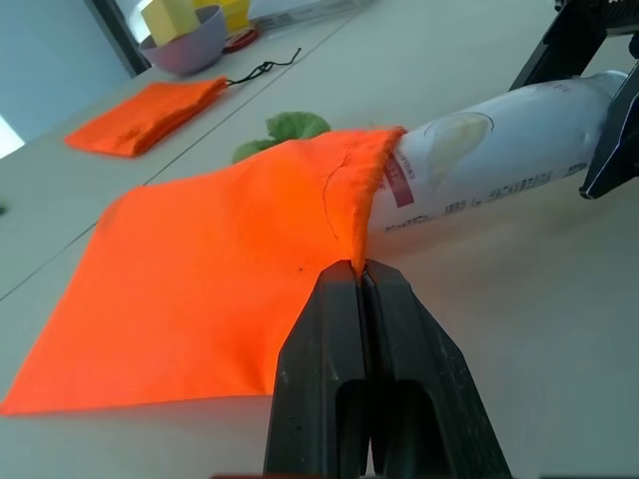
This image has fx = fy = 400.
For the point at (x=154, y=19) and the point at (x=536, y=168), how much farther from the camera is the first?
357 mm.
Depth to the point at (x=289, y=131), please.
264 mm.
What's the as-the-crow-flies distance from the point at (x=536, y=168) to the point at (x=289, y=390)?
127 mm.
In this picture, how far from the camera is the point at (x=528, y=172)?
143 mm.
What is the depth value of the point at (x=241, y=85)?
454 mm.
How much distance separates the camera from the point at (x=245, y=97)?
420 mm.
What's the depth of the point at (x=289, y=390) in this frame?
62 mm.
